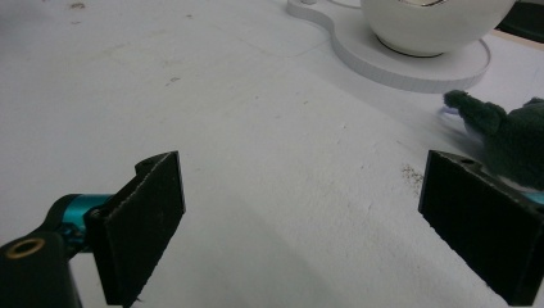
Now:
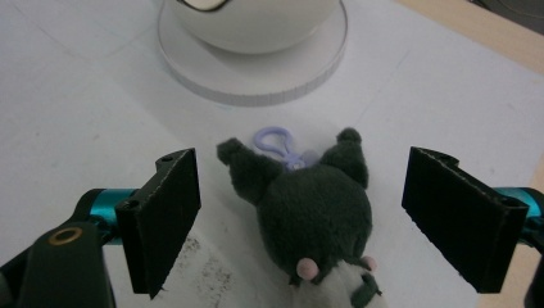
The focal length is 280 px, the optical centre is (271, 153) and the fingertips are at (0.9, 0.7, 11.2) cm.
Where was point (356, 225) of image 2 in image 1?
out of view
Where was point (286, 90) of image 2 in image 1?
[459, 79]
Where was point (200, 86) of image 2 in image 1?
[386, 71]
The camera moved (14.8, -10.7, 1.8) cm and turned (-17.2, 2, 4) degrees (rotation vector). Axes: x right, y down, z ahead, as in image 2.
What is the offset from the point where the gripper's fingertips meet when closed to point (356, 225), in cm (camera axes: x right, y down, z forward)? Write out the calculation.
Same point in image 1: out of view, so can't triangulate
Estimated depth ≈ 14.0 cm
Right of the camera = (x - centre x) · depth / focal length = (356 - 271) · 14.0 / 280 = 4.2 cm
Down from the camera = (y - centre y) · depth / focal length = (225 - 153) · 14.0 / 280 = 3.6 cm
Offset = (right, down, depth) - fingertips = (4.2, 3.6, 14.0) - (0.9, 0.7, 11.2) = (3.3, 2.9, 2.8) cm
Would closing now pinch that exact spot? no
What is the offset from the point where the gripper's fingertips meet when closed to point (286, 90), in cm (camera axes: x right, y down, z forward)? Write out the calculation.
Same point in image 1: (459, 79)
Lens distortion: small
With the camera's turn undone = (459, 79) rotated by (17.2, -2, -4) degrees = (462, -34)
Shift in x = 462 - 286 = 176 px
Pixels from centre = 462 - 271 = 191 px
Depth = (focal length · move right - pixels from centre · move ahead) / shift = (280 · 14.8 - 191 · 1.8) / 176 = (4144 - 343.8) / 176 = 3800.2 / 176 = 21.6 cm
Right of the camera = (x - centre x) · depth / focal length = (286 - 271) · 21.6 / 280 = 1.2 cm
Down from the camera = (y - centre y) · depth / focal length = (90 - 153) · 21.6 / 280 = -4.9 cm
Offset = (right, down, depth) - fingertips = (1.2, -4.9, 21.6) - (0.9, 0.7, 11.2) = (0.3, -5.6, 10.4) cm
Would closing now pinch that exact spot? no
